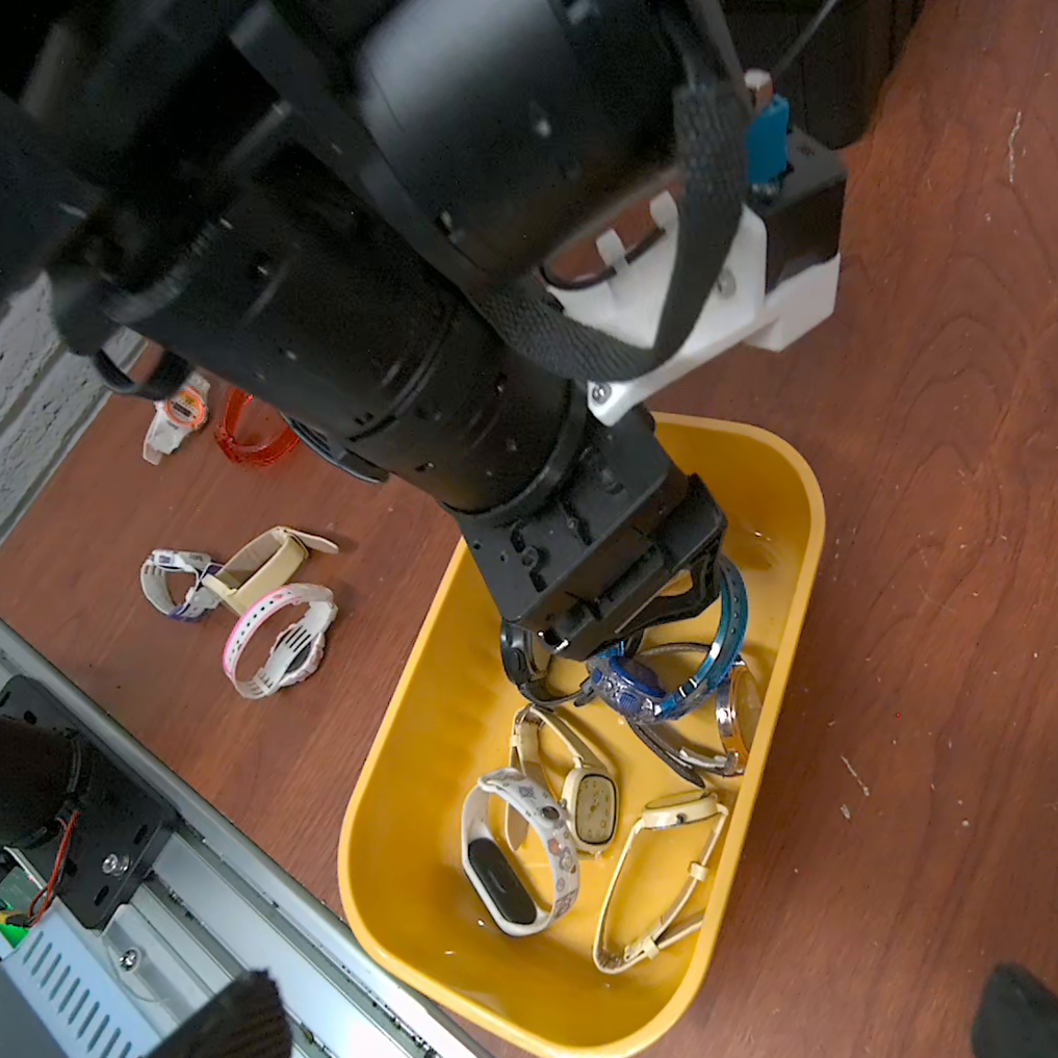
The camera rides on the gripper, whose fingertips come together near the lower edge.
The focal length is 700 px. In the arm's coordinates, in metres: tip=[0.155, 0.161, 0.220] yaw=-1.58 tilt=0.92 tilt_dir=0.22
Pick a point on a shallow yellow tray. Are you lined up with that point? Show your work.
Shallow yellow tray: pixel (533, 990)
Spot straight below the gripper: (786, 976)
Error right in the picture ≈ -0.097 m
Error up in the picture ≈ -0.006 m
Picture right, in the arm's axes = (cos(yaw), sin(yaw)) = (cos(-1.58), sin(-1.58)) = (-0.009, -1.000)
Picture up, in the arm's axes = (-sin(yaw), cos(yaw)) = (1.000, -0.009)
Move = error right * picture right + error up * picture up = -0.097 * (-0.009, -1.000) + (-0.006) * (1.000, -0.009) = (-0.005, 0.097) m
Goal = tip + move = (0.155, 0.161) + (-0.005, 0.097) = (0.150, 0.258) m
Length of the move = sqrt((-0.005)^2 + 0.097^2) = 0.097 m
Lined up (within 0.02 m)? 0.097 >= 0.02, so no
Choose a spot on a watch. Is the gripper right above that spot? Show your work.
Watch: pixel (505, 895)
Spot straight below the gripper: (786, 976)
Error right in the picture ≈ -0.117 m
Error up in the picture ≈ 0.028 m
Picture right, in the arm's axes = (cos(yaw), sin(yaw)) = (cos(-1.58), sin(-1.58)) = (-0.009, -1.000)
Picture up, in the arm's axes = (-sin(yaw), cos(yaw)) = (1.000, -0.009)
Move = error right * picture right + error up * picture up = -0.117 * (-0.009, -1.000) + 0.028 * (1.000, -0.009) = (0.029, 0.117) m
Goal = tip + move = (0.155, 0.161) + (0.029, 0.117) = (0.184, 0.278) m
Length of the move = sqrt(0.029^2 + 0.117^2) = 0.121 m
Lined up (within 0.02 m)? 0.121 >= 0.02, so no
